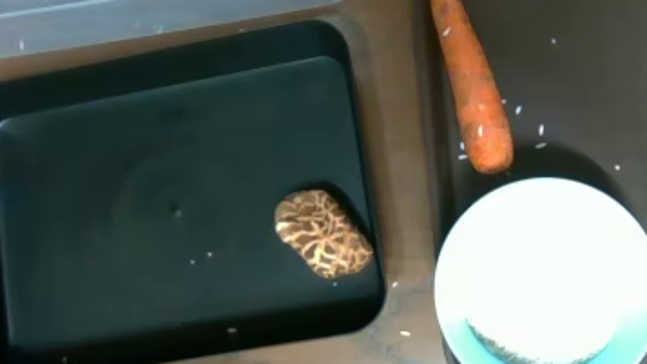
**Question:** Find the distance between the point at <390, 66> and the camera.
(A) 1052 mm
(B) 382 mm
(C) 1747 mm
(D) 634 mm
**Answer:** B

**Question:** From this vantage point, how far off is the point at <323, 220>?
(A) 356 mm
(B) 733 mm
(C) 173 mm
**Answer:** A

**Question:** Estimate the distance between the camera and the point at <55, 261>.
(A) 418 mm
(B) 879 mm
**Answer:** A

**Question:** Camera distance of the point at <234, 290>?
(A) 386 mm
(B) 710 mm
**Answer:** A

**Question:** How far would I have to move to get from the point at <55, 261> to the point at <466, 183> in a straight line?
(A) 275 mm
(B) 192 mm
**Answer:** A

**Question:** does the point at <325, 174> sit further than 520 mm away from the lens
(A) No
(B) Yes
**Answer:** A

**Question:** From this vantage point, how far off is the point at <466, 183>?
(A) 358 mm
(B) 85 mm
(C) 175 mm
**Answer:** A

